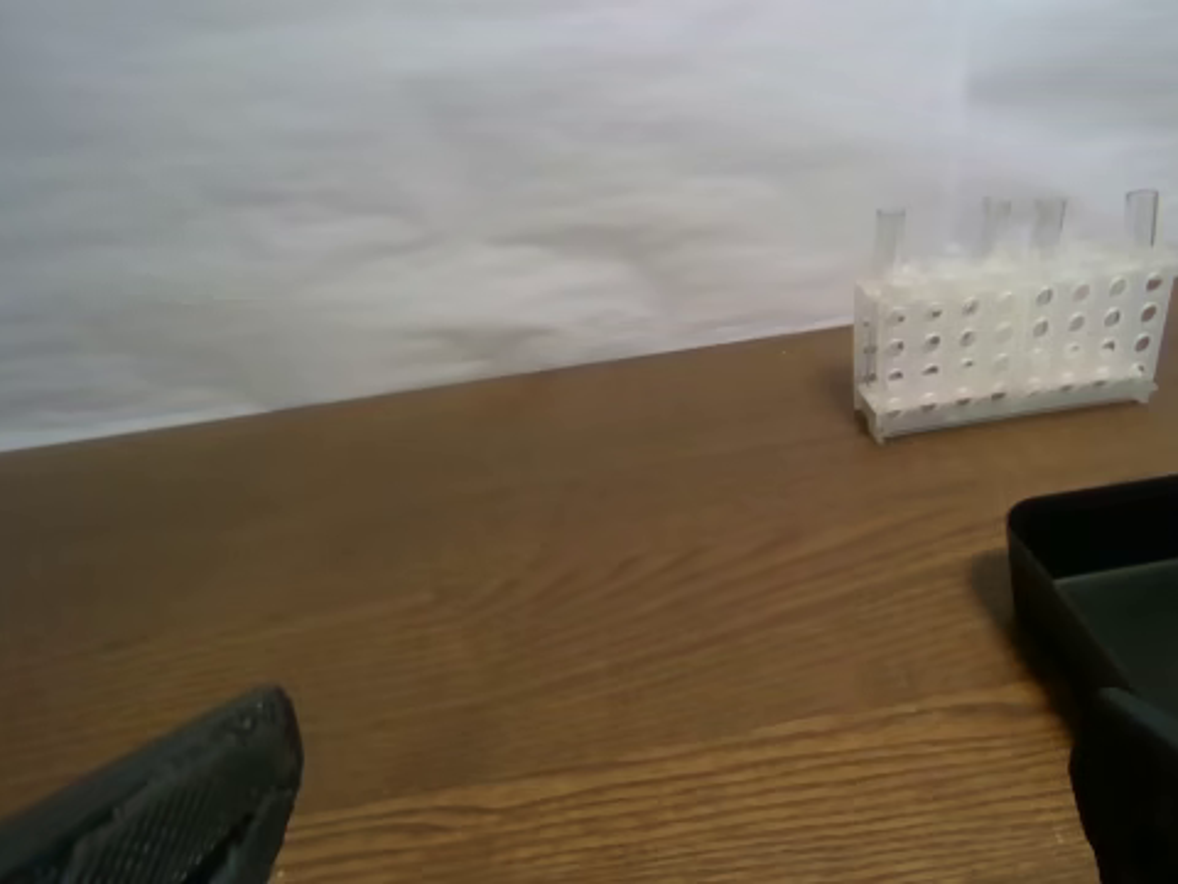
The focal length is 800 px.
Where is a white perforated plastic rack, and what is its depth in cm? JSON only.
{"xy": [1004, 332], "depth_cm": 46.2}
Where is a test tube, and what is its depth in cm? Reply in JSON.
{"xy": [1142, 212], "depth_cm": 62.4}
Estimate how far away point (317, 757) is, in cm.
32.4
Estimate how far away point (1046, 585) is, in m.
0.315
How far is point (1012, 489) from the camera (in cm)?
43.5
